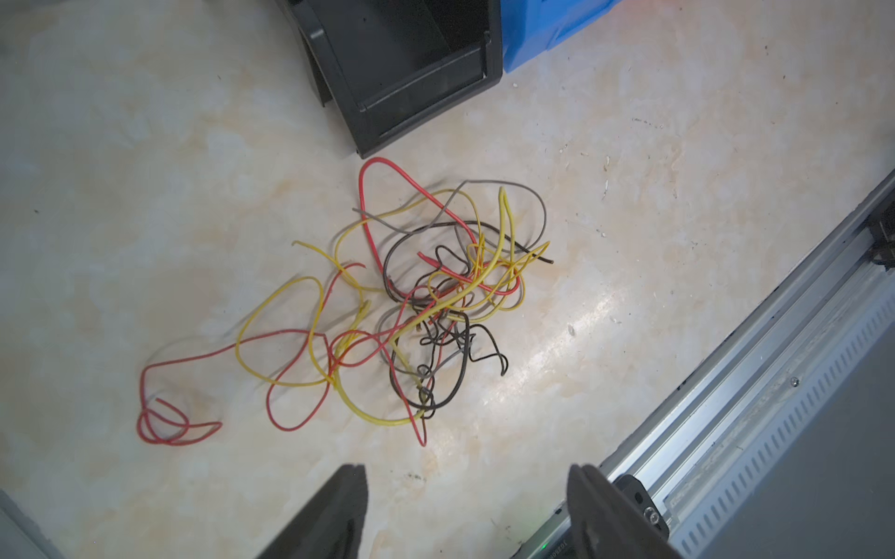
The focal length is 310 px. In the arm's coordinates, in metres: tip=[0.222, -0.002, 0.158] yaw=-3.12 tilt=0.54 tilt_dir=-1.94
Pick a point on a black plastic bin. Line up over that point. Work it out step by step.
Black plastic bin: pixel (411, 91)
Spot straight below the gripper: (415, 372)
Gap right in the image: about -0.006 m
Gap up in the image: about 0.176 m
Image right, in the arm's axes = (cos(yaw), sin(yaw)) = (cos(-3.12), sin(-3.12)) = (-1.000, -0.022)
Image up, in the arm's axes = (-sin(yaw), cos(yaw)) = (0.022, -1.000)
Move = gap right * image right + gap up * image up = -0.006 * (-1.000, -0.022) + 0.176 * (0.022, -1.000) = (0.010, -0.176) m
Target = tip + move = (0.222, -0.002) + (0.010, -0.176) = (0.232, -0.178) m
Distance to move = sqrt(0.010^2 + (-0.176)^2) = 0.176 m
Lined up to begin with (within 0.02 m)? 0.176 >= 0.02, so no
